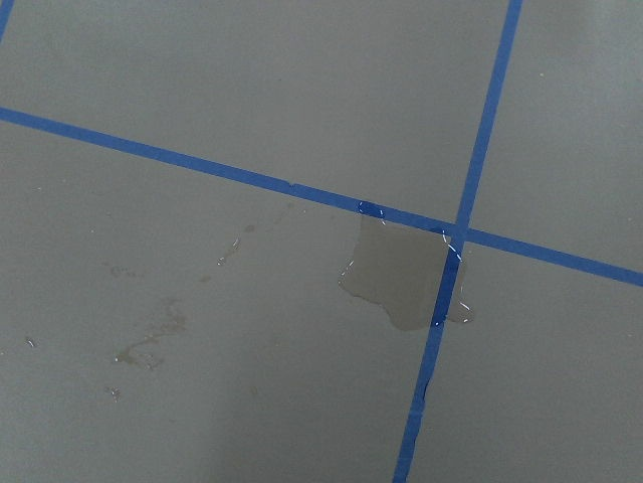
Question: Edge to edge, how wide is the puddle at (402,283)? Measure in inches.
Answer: About 3 inches, judging by the image.

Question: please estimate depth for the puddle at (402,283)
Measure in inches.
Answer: That's 14 inches.

